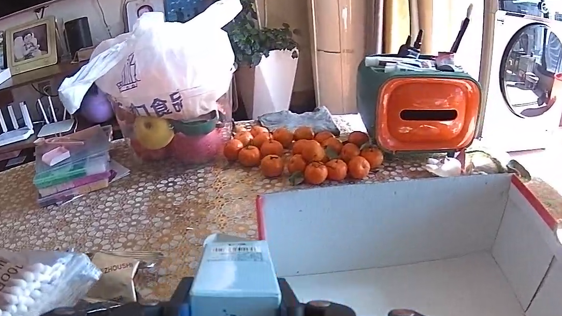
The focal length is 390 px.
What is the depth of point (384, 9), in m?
1.288
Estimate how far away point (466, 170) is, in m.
0.514
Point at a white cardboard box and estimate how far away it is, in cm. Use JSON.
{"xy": [467, 252], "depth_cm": 38.6}
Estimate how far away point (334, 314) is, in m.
0.092
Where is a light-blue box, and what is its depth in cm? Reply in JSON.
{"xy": [234, 294], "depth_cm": 11.5}
